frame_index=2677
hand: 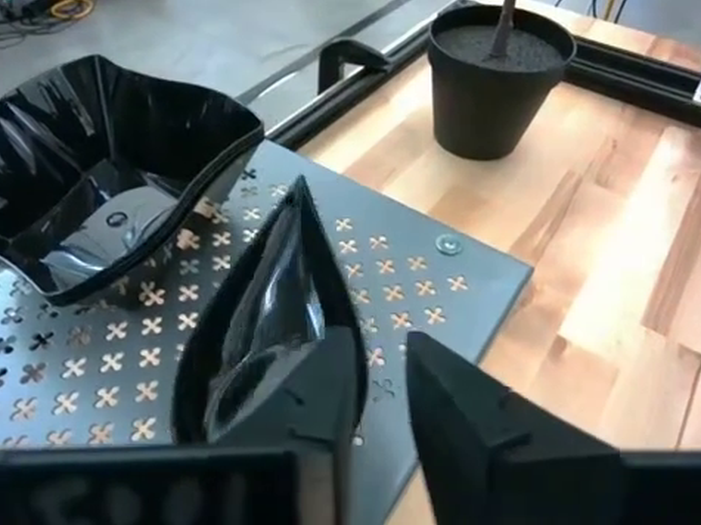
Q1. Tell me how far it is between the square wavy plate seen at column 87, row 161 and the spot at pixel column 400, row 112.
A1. 39.9 cm.

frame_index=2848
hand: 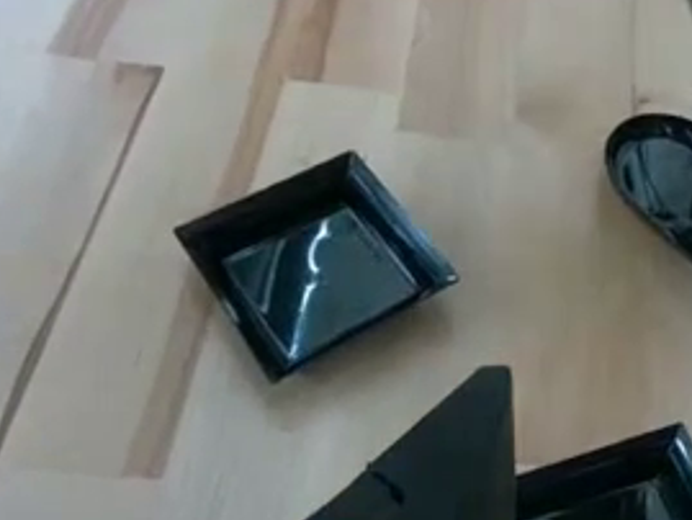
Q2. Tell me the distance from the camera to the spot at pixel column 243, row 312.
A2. 25.4 cm.

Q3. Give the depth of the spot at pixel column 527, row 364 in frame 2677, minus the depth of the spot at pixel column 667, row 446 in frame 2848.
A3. 10.1 cm.

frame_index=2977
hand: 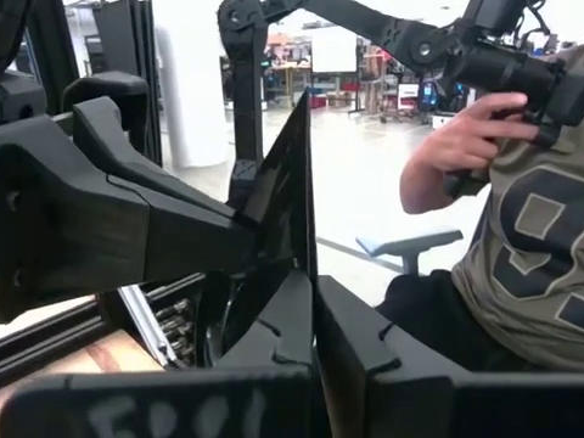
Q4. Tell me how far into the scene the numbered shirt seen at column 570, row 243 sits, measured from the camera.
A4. 60.7 cm.

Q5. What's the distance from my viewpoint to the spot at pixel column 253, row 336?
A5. 6.9 cm.

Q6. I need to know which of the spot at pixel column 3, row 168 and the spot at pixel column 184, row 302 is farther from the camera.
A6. The spot at pixel column 184, row 302.

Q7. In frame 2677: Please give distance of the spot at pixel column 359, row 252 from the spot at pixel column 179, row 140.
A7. 7.9 cm.

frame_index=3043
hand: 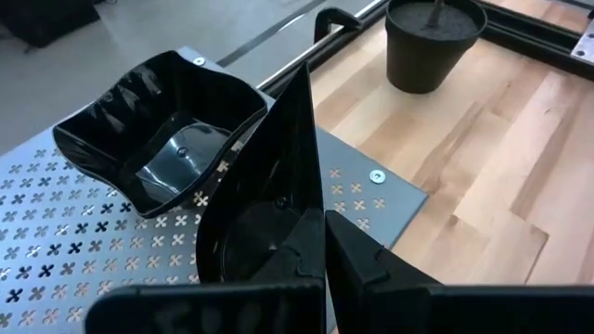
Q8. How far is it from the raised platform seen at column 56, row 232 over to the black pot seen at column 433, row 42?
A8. 40.0 cm.

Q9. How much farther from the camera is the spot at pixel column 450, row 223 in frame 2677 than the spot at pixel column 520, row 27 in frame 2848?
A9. 6.8 cm.

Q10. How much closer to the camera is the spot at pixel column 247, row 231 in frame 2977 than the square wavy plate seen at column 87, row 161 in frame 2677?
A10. 4.7 cm.

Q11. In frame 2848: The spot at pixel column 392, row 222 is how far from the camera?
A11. 27.0 cm.

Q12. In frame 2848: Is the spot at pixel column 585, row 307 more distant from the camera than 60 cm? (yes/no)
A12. No.

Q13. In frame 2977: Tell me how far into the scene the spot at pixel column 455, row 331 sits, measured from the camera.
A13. 71.5 cm.

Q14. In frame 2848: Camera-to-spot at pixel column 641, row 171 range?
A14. 28.2 cm.

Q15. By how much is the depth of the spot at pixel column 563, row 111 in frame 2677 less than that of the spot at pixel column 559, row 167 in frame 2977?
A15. 9.7 cm.

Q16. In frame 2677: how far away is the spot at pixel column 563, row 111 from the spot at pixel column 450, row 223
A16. 23.3 cm.

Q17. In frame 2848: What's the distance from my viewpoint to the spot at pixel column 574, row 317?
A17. 26.2 cm.

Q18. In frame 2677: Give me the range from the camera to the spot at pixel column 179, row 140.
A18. 17.8 cm.

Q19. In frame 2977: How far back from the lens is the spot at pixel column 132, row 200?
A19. 12.1 cm.

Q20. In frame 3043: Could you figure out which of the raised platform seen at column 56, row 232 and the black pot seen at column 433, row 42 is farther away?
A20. The black pot.

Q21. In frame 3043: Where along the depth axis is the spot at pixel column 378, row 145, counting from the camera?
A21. 39.9 cm.

